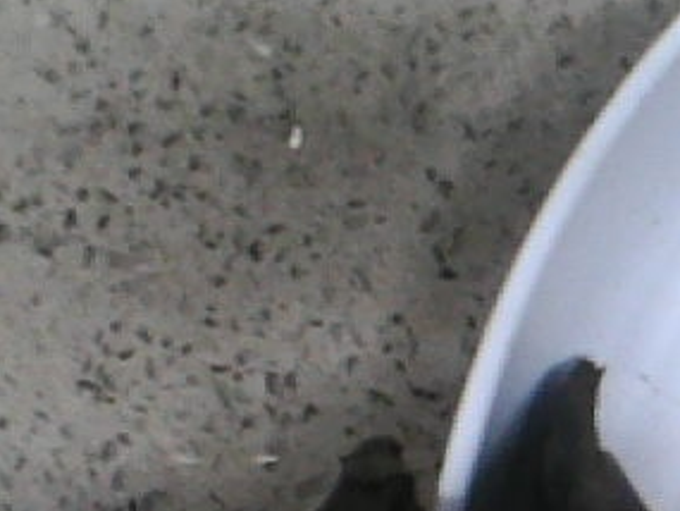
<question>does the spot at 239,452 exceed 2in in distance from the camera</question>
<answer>Yes.</answer>
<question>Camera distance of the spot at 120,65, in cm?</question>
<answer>About 14.6cm.</answer>
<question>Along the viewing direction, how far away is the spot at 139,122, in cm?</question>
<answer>About 14.5cm.</answer>
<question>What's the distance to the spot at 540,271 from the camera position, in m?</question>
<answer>About 0.114m.</answer>
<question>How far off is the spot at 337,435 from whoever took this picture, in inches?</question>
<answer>About 5.5in.</answer>
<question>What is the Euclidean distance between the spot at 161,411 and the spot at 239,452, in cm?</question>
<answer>About 1.0cm.</answer>
